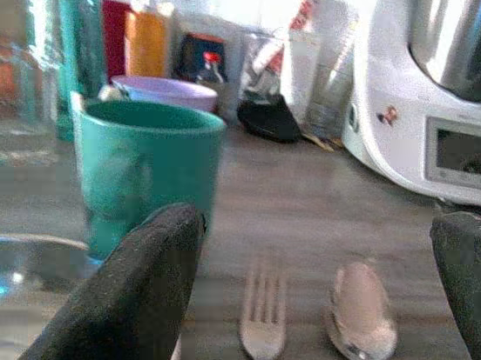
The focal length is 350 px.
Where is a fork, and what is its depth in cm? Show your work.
Pixel: (260, 334)
Edge pixels: (240, 339), (285, 339)
Apparent size = 285 - 240 = 45 px
Actual size ~ 2.4 cm
Distance from the camera = focal length * actual size / apparent size = 350 * 2.4 / 45 = 18.7 cm
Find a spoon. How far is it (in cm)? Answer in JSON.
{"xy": [362, 316], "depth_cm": 19.6}
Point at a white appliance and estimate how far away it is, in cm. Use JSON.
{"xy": [453, 121], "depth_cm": 43.8}
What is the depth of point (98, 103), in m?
0.198
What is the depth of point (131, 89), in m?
0.442
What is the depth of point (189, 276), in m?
0.088
